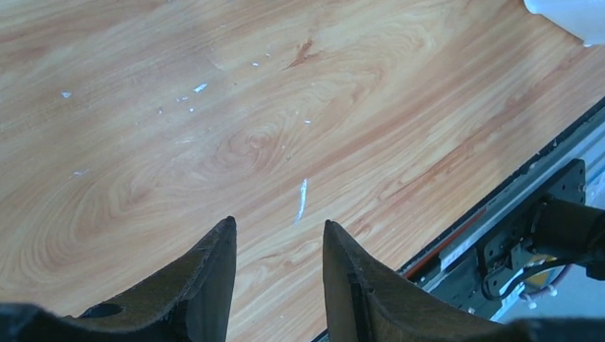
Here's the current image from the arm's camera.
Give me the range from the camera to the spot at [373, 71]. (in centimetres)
31.4 centimetres
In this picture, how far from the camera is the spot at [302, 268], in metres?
0.311 metres
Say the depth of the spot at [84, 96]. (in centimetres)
20.9 centimetres
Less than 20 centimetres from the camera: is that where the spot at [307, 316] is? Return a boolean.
false
